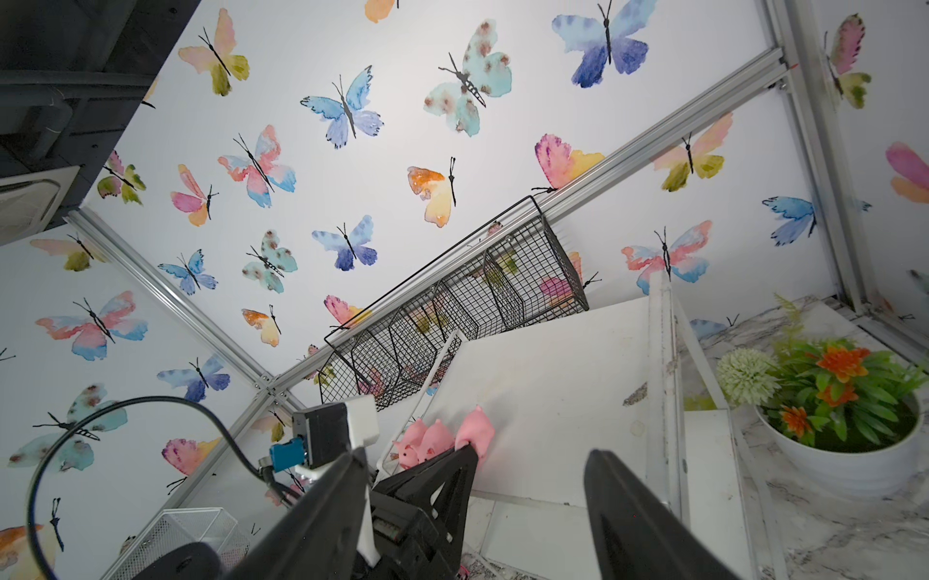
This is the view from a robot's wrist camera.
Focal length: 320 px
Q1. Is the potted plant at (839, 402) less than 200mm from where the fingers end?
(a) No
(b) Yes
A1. (a)

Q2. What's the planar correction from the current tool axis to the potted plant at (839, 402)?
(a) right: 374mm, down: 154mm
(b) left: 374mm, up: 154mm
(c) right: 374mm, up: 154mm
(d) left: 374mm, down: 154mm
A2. (a)

